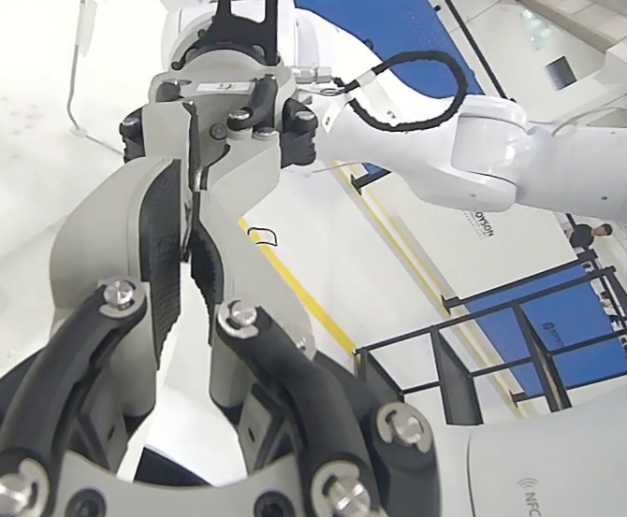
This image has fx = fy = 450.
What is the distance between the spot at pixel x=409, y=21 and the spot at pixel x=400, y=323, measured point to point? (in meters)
2.12 m

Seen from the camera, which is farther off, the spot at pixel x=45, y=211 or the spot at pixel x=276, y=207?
the spot at pixel x=276, y=207

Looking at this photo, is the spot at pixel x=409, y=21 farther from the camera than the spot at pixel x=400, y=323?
no

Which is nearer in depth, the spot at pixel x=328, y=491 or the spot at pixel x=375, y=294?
the spot at pixel x=328, y=491

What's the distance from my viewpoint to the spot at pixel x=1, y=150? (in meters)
0.28 m

